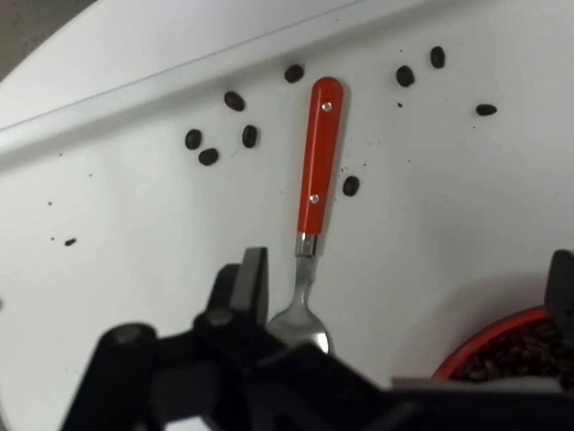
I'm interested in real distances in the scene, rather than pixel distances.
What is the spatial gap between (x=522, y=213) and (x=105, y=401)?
26.9cm

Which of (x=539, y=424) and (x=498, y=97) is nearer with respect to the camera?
(x=539, y=424)

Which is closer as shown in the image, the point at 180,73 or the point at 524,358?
the point at 180,73

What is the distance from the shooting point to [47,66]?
0.928 ft

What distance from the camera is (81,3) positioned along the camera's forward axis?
101.2 centimetres

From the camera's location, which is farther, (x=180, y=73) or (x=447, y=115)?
(x=447, y=115)

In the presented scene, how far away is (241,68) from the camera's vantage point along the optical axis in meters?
0.26

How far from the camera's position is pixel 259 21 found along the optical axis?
11.00 inches

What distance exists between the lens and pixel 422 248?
30.0cm

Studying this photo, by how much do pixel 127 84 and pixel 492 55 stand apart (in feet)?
0.65

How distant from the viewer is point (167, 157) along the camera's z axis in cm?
29.2

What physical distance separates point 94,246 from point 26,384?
0.09 meters

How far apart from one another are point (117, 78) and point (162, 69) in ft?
0.08

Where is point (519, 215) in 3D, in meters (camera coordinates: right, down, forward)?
(0.137, 0.000, 0.297)

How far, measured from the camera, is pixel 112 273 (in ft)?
0.99

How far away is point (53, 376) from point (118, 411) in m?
0.25

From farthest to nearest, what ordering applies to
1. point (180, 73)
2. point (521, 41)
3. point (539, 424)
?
point (521, 41) > point (180, 73) > point (539, 424)

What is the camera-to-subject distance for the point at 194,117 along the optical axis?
11.37 inches

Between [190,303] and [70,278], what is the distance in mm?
70

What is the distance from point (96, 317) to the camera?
0.31 m

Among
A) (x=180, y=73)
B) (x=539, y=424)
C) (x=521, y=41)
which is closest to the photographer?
(x=539, y=424)

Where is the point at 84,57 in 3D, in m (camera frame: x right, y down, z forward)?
(-0.110, -0.086, 0.282)

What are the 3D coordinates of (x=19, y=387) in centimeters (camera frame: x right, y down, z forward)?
(-15.7, 10.1, 31.1)
